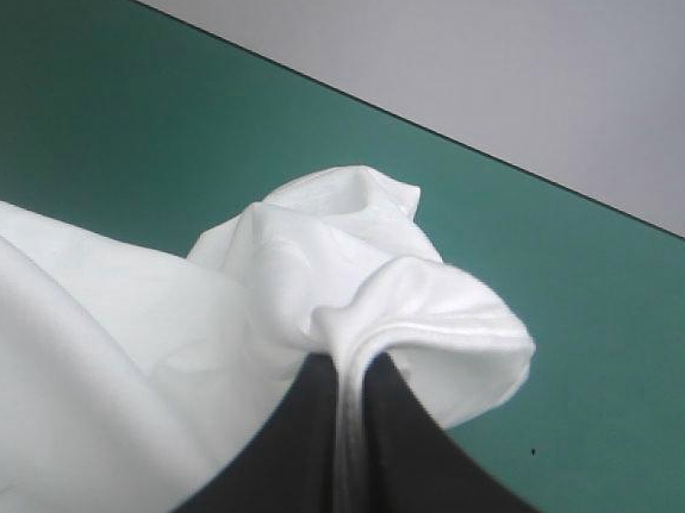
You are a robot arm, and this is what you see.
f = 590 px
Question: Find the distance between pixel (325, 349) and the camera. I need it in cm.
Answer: Somewhere near 11.8 centimetres.

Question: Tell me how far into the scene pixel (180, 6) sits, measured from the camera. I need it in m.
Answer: The camera is 0.343 metres from pixel (180, 6).

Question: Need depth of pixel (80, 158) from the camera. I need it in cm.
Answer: Roughly 28.3 centimetres from the viewpoint.

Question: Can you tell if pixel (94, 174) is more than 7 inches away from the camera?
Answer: yep

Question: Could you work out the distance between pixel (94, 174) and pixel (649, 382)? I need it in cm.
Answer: I'd say 28.8 centimetres.

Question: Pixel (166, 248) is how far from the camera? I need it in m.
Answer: Approximately 0.274 metres.

